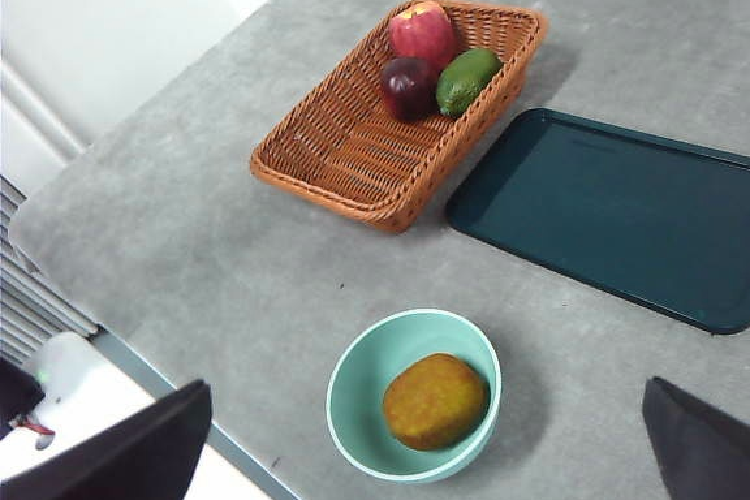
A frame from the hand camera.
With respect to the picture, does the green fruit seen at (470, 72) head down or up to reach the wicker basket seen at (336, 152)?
down
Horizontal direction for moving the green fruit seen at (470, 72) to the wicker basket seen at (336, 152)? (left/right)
left
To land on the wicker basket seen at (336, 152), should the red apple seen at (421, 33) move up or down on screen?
down
